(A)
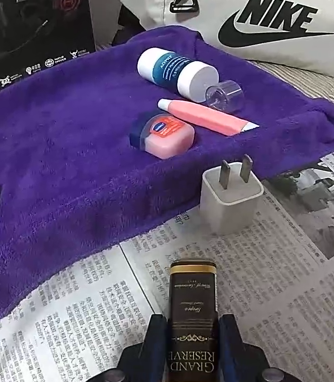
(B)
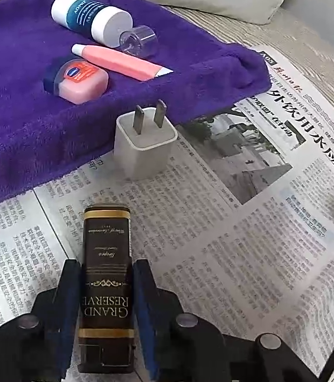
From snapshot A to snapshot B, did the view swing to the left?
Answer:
no
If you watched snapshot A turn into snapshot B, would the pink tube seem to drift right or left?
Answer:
left
